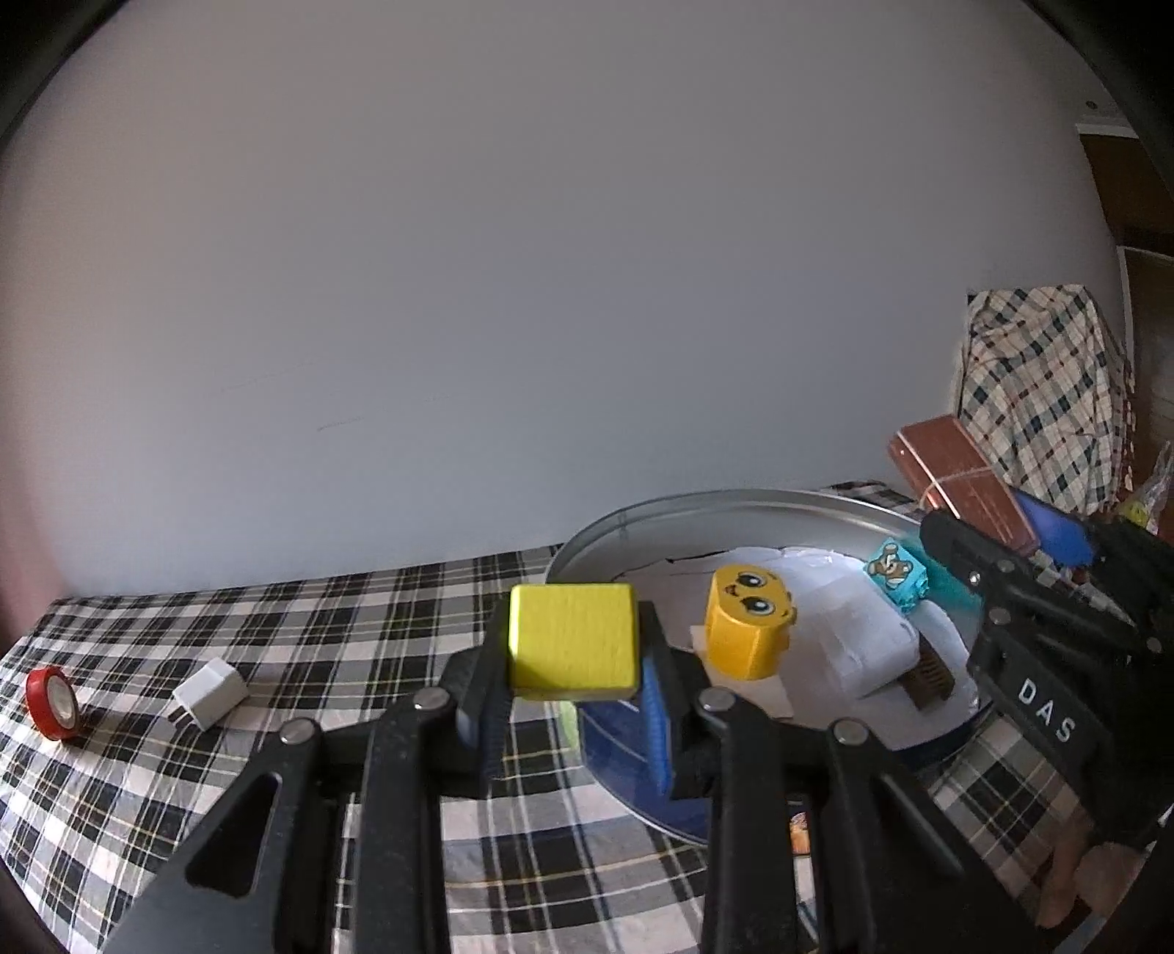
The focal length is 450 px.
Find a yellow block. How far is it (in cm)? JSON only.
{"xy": [573, 637], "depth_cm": 9.5}
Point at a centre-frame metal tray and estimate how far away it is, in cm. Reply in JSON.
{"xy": [734, 507], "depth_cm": 32.9}
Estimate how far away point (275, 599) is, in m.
0.333
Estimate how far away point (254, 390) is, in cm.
31.2
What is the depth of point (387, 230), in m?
0.296
